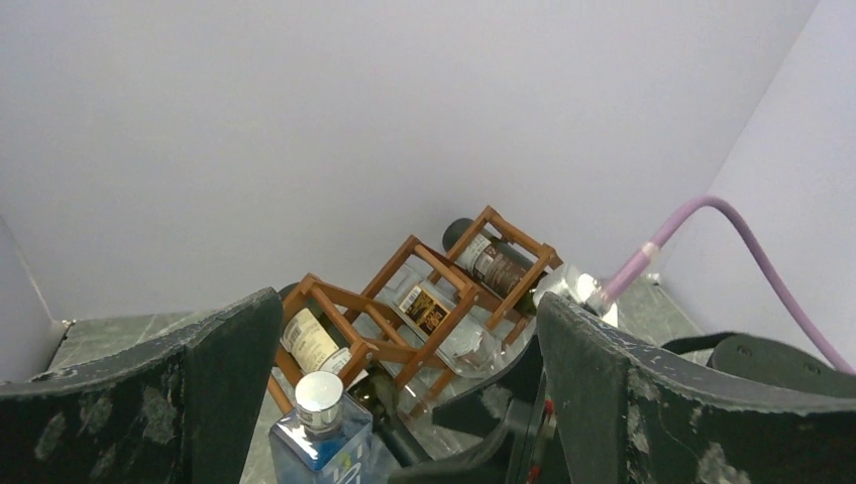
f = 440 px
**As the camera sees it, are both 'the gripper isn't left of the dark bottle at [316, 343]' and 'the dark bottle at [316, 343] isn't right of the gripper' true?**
Yes

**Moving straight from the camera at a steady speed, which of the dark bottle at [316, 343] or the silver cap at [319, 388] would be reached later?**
The dark bottle

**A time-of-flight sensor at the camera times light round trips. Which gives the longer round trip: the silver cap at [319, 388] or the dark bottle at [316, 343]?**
The dark bottle

